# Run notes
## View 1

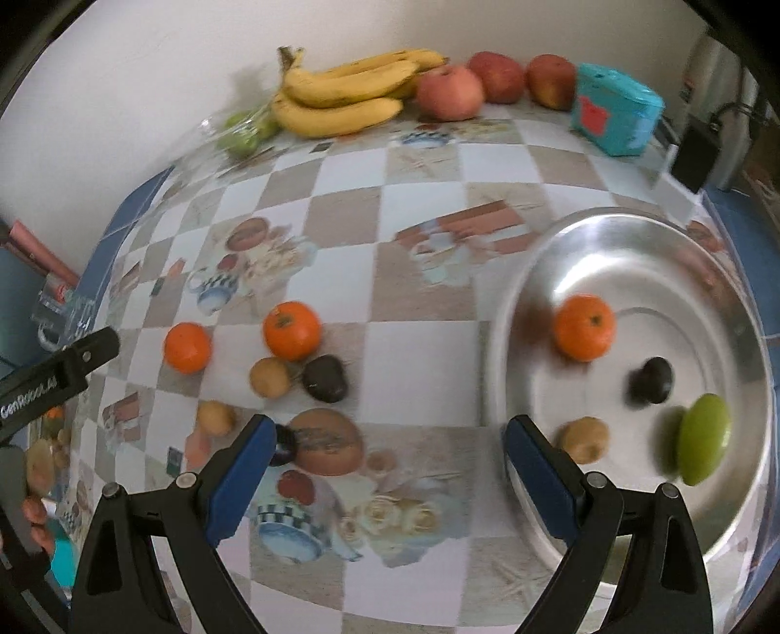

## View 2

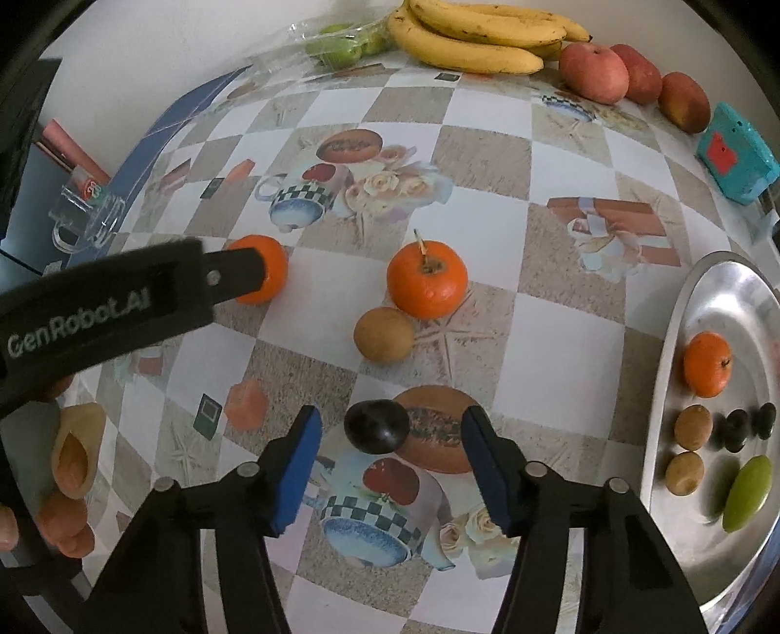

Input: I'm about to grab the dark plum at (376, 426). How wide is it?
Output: 27 mm
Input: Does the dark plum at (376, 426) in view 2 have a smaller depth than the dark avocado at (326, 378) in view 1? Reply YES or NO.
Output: YES
